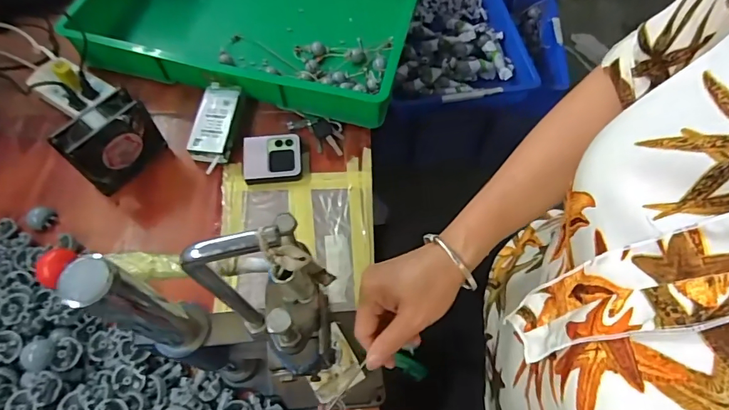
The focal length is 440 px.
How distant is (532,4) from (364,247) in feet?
3.876

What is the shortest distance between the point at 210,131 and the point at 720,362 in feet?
2.200

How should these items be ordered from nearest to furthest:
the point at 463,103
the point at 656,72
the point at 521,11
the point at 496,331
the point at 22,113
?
the point at 656,72
the point at 496,331
the point at 22,113
the point at 463,103
the point at 521,11

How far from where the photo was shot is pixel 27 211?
2.265 ft

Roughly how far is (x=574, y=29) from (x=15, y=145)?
7.841 feet

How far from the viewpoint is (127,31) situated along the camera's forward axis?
2.694 ft

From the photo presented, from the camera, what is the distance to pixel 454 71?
115.7 centimetres

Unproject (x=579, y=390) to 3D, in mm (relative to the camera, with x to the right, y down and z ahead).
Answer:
(109, 94, 225)

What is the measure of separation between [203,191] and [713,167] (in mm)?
645

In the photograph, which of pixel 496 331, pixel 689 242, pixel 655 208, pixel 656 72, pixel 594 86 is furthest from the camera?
pixel 496 331

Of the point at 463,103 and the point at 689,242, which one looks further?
the point at 463,103

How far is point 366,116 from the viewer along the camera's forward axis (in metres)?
0.712

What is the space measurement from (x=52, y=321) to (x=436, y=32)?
108.1 cm

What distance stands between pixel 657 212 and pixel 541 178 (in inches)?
6.06

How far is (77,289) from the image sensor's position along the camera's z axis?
0.239 metres

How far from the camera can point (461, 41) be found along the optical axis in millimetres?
1175

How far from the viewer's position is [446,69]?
1155 mm

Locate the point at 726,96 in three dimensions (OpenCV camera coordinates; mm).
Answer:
(169, -50, 206)

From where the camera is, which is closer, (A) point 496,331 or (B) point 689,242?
(B) point 689,242

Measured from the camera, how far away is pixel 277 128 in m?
0.761

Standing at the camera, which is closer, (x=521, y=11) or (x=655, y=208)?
(x=655, y=208)

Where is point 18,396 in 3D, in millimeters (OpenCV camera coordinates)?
(-397, 220, 507)

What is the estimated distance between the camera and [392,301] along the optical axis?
36.0 centimetres
